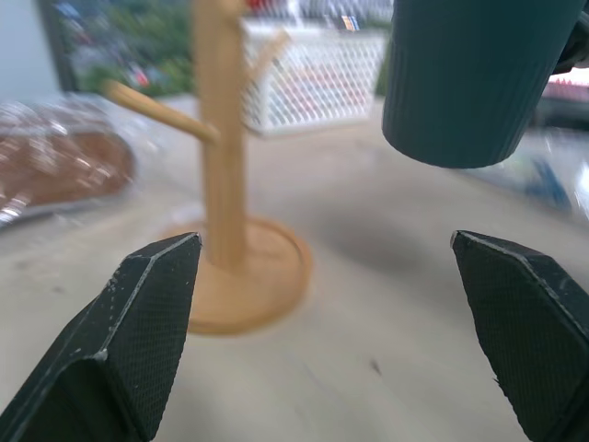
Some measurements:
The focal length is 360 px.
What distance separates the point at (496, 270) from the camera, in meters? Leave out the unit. 0.080
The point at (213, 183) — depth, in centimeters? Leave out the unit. 22.9
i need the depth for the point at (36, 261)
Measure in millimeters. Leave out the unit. 278
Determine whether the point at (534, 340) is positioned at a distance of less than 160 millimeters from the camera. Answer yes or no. yes
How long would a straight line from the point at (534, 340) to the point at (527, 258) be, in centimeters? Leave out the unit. 1.6
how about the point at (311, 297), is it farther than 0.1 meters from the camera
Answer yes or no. yes
